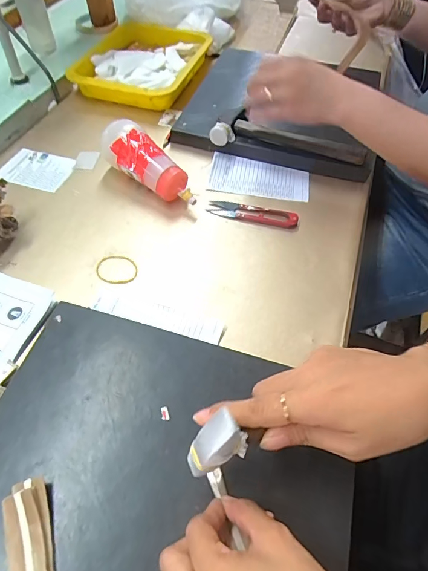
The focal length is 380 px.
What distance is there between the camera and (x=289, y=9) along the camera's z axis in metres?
0.687

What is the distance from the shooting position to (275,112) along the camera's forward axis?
489 mm

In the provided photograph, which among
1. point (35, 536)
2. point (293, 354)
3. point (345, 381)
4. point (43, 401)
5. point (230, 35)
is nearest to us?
point (345, 381)

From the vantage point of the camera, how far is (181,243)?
1.575 feet

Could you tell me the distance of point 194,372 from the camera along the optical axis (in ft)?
1.160

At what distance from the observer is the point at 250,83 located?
18.87 inches

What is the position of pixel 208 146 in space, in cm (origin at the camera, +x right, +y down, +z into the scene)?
(-0.9, -21.0, 58.1)

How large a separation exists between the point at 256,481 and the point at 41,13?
0.776 m

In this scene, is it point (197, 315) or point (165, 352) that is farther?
point (197, 315)

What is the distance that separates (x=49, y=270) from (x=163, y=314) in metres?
0.149

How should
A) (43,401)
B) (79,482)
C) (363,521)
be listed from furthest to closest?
(363,521) → (43,401) → (79,482)

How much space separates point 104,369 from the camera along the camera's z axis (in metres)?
0.355

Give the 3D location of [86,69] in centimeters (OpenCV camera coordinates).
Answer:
(-21.3, -36.1, 64.3)

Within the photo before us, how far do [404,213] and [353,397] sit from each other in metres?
0.510

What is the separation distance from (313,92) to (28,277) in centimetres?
39.6

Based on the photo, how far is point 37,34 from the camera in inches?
26.30

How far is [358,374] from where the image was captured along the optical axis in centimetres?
24.7

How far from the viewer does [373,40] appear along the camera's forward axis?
61.2cm

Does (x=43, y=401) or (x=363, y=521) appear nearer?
(x=43, y=401)

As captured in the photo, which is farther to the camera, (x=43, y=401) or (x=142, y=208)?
(x=142, y=208)

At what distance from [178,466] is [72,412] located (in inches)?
4.01

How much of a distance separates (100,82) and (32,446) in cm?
55.5

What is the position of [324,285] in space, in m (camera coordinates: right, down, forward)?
(0.129, 0.000, 0.449)
